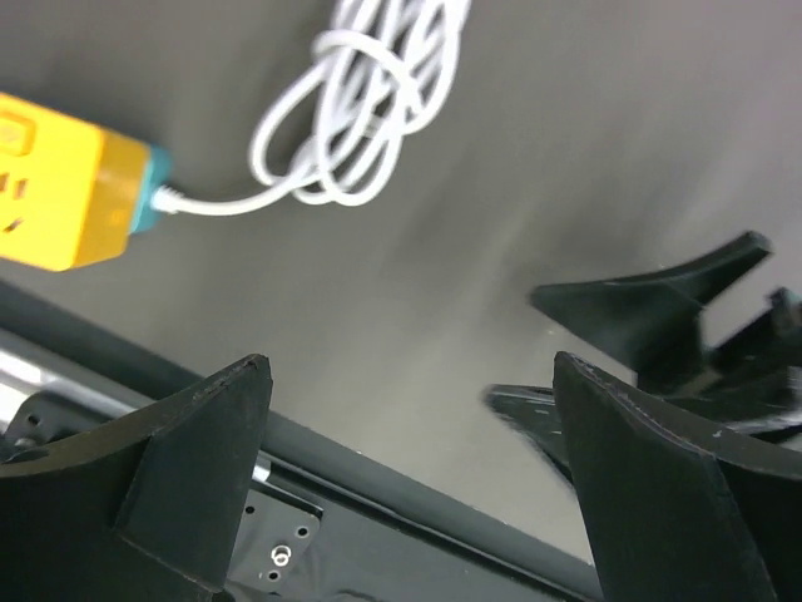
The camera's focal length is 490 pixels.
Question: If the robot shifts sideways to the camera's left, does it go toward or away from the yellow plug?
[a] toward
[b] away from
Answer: a

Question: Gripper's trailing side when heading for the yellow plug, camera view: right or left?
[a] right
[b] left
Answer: a

